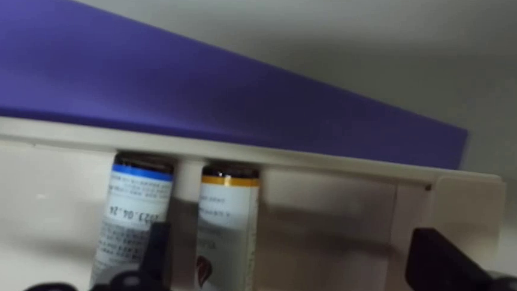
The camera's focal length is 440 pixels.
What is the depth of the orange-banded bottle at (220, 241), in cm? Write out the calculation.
Actual size ≈ 2.3 cm
Endpoints: (196, 240), (255, 244)
Apparent size = √((255 − 196)² + (244 − 240)²) = 59 px
Distance from the camera = focal length × actual size / apparent size = 440 × 2.3 / 59 = 17.2 cm
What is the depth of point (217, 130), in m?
0.191
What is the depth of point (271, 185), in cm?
19.4
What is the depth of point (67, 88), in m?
0.176
